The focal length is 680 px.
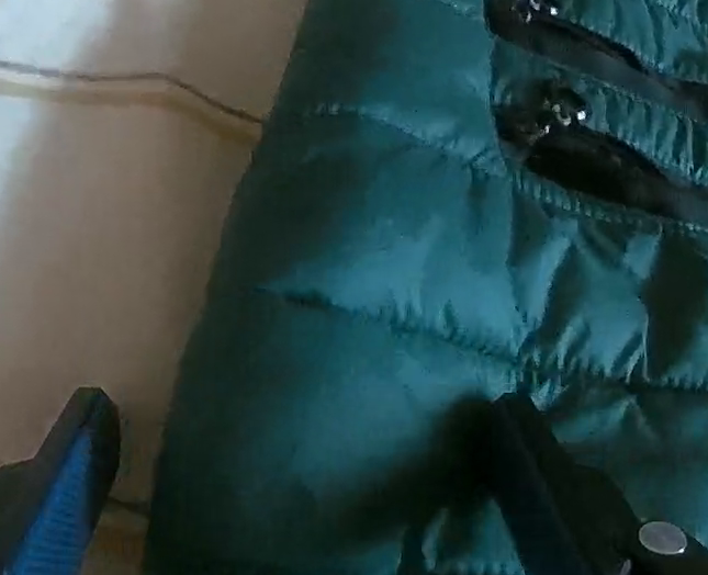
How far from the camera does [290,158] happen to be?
0.128m

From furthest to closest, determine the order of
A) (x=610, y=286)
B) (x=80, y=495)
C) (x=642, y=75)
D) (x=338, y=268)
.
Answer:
1. (x=642, y=75)
2. (x=610, y=286)
3. (x=338, y=268)
4. (x=80, y=495)

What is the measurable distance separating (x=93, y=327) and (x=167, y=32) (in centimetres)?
8.4

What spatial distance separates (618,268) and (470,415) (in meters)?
0.051

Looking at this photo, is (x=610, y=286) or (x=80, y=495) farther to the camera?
(x=610, y=286)

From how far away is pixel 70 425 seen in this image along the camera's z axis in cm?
10.0

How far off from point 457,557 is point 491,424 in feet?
0.077

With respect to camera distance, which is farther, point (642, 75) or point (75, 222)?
point (642, 75)

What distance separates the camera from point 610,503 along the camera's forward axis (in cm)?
8.5

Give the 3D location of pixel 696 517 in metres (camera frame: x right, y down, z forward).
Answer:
(0.068, 0.046, 0.115)

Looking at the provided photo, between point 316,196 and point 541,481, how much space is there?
6.4 centimetres

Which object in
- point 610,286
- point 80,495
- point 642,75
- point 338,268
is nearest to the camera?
point 80,495

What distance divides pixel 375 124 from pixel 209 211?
42mm

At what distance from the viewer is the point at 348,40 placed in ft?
0.459

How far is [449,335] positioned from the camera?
12.0cm

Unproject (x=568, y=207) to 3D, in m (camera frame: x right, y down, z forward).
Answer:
(0.047, -0.017, 0.143)

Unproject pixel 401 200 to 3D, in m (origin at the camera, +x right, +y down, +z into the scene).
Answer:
(0.009, -0.016, 0.126)

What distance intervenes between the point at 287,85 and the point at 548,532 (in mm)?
102

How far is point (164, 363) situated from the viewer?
13.0cm

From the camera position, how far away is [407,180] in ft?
0.423

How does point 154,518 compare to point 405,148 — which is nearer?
point 154,518

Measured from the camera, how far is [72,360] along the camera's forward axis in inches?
4.88

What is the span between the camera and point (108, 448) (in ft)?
0.358
